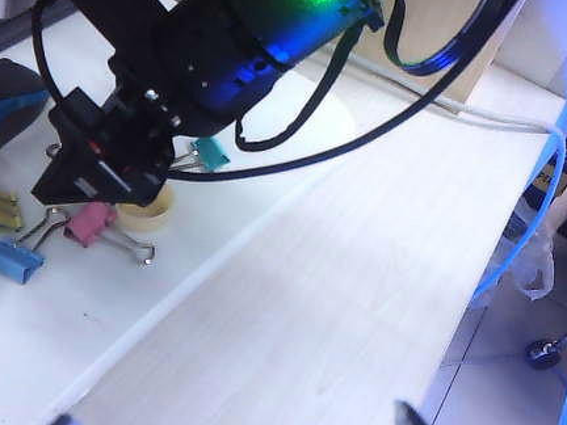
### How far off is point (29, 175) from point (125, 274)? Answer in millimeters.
Approximately 89 millimeters.

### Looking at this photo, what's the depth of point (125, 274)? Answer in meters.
Approximately 0.328 meters.

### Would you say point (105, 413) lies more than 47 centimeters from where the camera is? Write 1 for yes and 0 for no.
0

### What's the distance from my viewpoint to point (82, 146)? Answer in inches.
Approximately 10.4 inches.

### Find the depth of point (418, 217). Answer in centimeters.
Approximately 48.4 centimeters.

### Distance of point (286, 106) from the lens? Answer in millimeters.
Approximately 445 millimeters.

